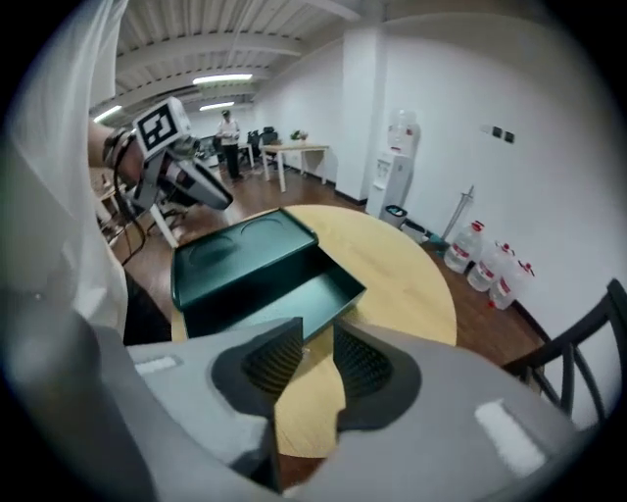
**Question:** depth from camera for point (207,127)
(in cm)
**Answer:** Close to 341.9 centimeters.

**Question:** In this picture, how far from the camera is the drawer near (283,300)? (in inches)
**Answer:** Roughly 9.8 inches.

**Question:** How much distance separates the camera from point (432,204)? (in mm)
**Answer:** 1307 millimeters or so.

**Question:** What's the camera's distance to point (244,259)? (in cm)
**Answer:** Looks like 22.7 centimeters.

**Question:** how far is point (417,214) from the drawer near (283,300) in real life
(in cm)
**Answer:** About 180.7 centimeters apart.

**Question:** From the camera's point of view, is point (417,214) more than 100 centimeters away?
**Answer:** Yes

